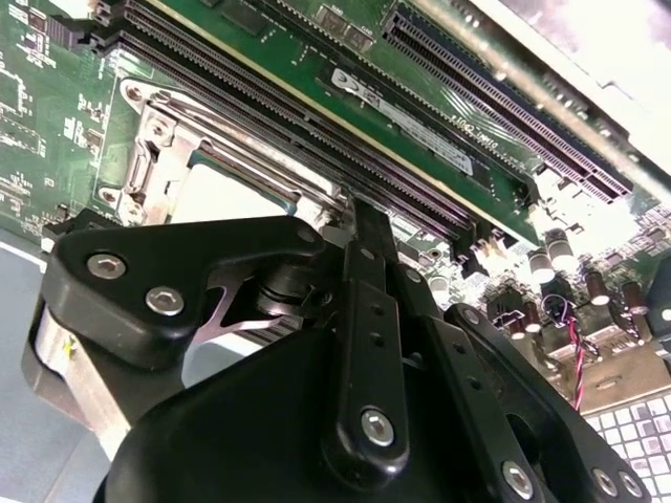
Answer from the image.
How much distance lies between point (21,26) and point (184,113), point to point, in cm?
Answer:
Straight line: 5.6 centimeters.
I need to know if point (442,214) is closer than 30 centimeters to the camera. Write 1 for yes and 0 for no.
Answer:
1
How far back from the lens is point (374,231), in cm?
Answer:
Looks like 13.5 centimeters.
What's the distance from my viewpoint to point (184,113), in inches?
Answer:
I'd say 5.5 inches.
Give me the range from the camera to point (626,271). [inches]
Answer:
Roughly 6.3 inches.
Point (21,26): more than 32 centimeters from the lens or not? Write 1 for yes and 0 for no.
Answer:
0
